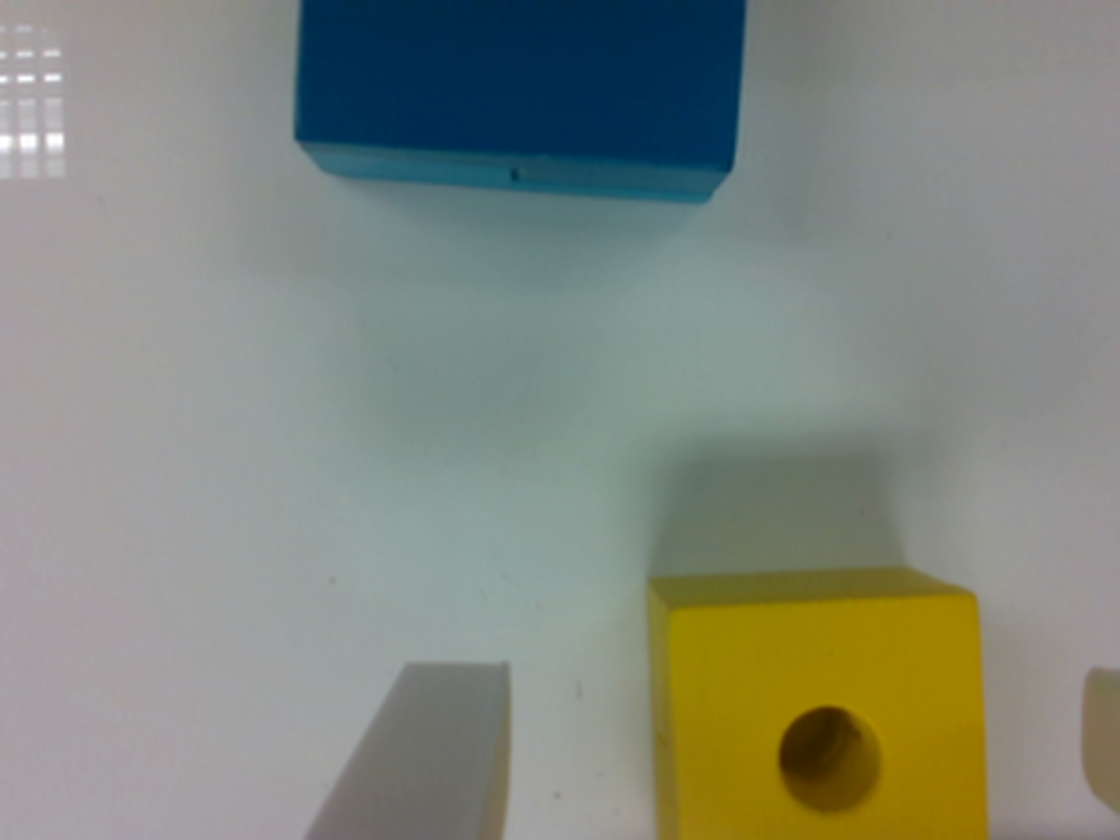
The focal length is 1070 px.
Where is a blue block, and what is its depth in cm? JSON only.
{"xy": [519, 82], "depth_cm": 15.5}
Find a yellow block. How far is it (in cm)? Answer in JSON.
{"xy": [817, 698], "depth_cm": 15.8}
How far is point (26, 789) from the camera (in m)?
0.183
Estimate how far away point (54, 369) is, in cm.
18.3
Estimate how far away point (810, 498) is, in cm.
18.6
